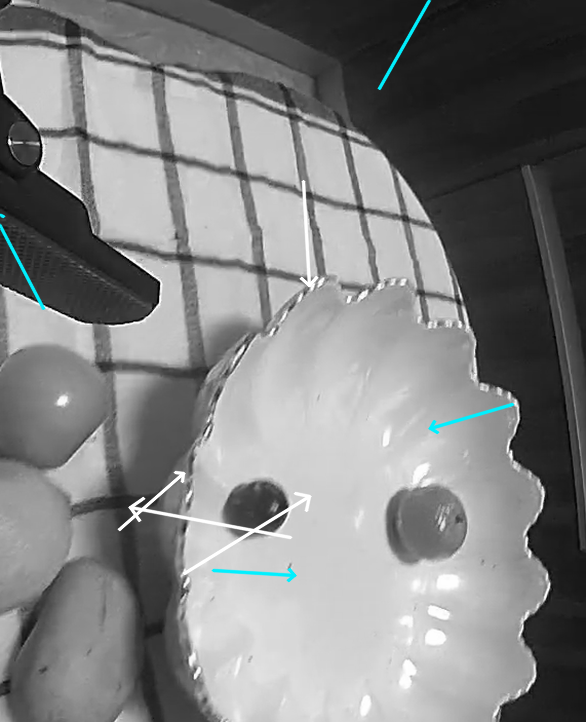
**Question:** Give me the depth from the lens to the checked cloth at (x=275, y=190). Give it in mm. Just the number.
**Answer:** 386

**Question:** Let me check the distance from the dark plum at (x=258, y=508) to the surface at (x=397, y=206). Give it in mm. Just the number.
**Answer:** 285

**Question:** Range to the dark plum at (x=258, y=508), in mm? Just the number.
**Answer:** 289

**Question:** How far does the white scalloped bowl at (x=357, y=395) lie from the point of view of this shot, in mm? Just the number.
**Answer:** 373

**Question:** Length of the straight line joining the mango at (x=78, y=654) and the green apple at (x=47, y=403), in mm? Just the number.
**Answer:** 93

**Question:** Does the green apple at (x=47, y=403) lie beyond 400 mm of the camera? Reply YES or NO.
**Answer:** NO

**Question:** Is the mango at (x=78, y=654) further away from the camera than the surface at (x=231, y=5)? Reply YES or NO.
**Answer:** NO

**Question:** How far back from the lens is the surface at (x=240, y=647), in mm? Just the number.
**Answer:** 282

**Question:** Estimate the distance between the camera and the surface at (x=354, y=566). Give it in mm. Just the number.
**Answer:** 350

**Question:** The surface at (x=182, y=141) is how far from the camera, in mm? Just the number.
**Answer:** 341

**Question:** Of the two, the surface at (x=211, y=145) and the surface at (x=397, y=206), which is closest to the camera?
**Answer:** surface at (x=211, y=145)

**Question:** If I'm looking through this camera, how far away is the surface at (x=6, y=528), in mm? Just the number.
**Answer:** 182

